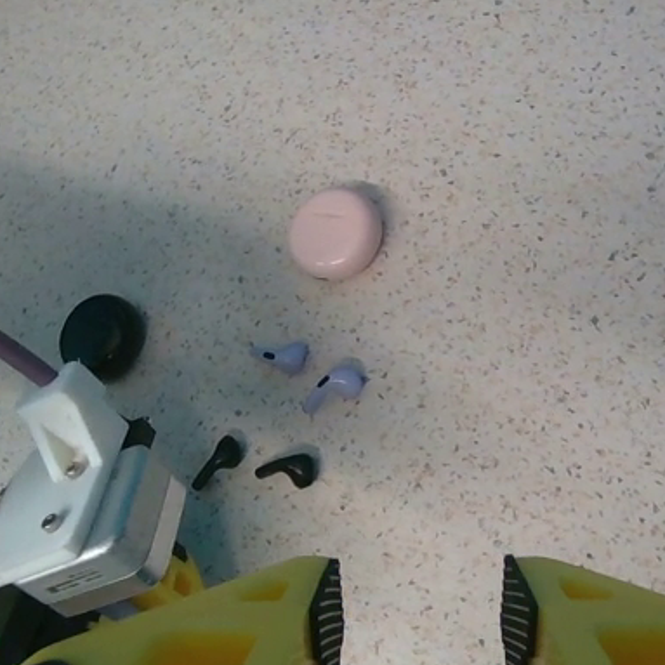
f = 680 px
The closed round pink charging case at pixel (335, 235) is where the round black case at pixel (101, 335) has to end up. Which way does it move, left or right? Right.
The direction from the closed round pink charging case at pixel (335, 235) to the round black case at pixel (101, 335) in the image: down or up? Down.
